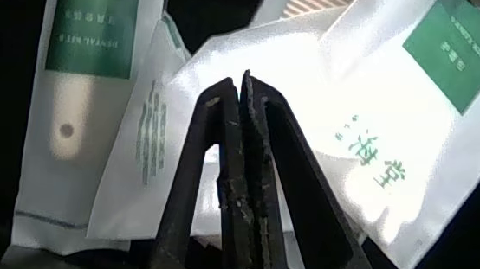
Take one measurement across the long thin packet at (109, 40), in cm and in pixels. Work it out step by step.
True span ~ 3.3 cm
Edges: (42, 31), (147, 46)
Span in the image = sqrt((147 - 42)**2 + (46 - 31)**2) = 106 px
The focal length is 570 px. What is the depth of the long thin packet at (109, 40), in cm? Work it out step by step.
Depth = focal length * true span / span in the image = 570 * 3.3 / 106 = 17.7 cm
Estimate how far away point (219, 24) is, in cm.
19.1
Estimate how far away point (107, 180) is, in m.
0.172
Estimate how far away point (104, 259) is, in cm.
18.6
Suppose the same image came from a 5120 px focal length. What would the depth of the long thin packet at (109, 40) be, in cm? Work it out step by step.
Depth = focal length * true span / span in the image = 5120 * 3.3 / 106 = 159.4 cm
